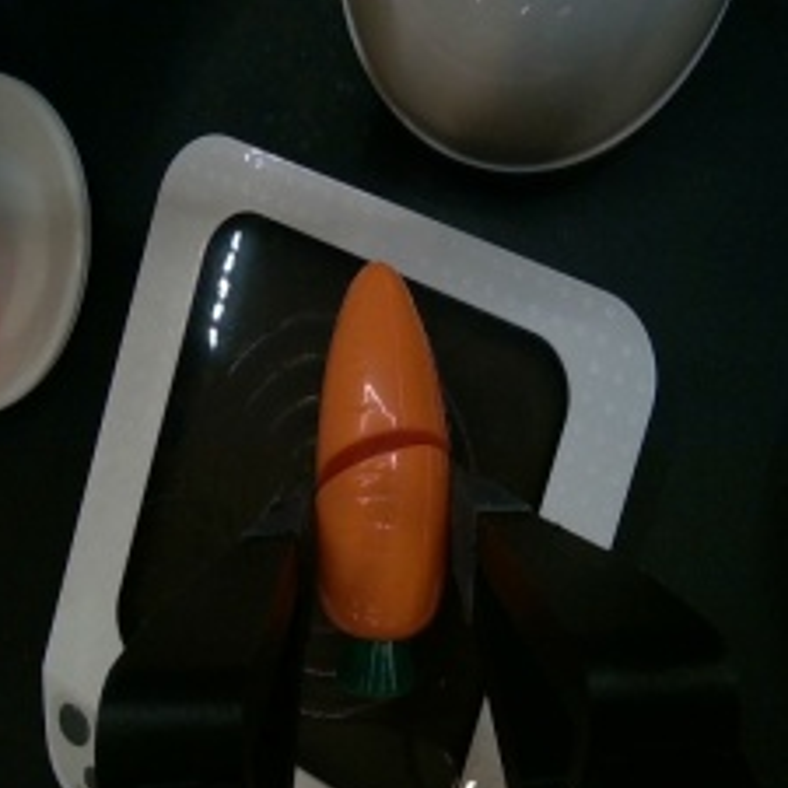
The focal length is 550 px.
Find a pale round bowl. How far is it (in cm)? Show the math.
Pixel: (541, 68)
Edges: (372, 84), (681, 84)
Apparent span = 681 - 372 = 309 px
Actual span ≈ 9.1 cm
Depth = focal length × actual span / apparent span = 550 × 9.1 / 309 = 16.2 cm
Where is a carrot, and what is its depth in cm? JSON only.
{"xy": [379, 418], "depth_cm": 13.5}
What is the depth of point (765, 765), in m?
0.162
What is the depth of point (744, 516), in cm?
16.3
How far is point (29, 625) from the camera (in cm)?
22.2
